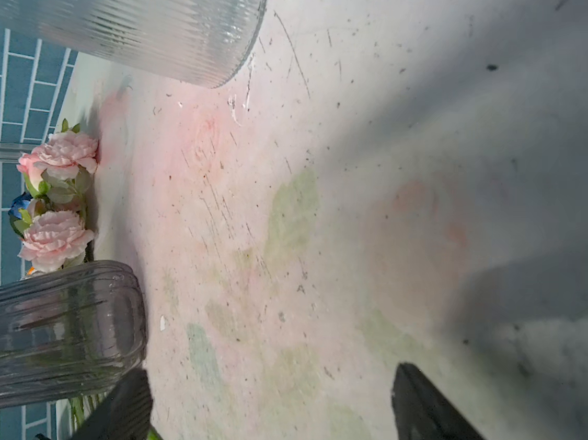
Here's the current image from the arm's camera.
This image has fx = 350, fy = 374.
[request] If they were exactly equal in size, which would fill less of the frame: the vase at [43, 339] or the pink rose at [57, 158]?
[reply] The pink rose
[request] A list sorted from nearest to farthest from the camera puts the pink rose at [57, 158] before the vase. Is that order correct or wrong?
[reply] Wrong
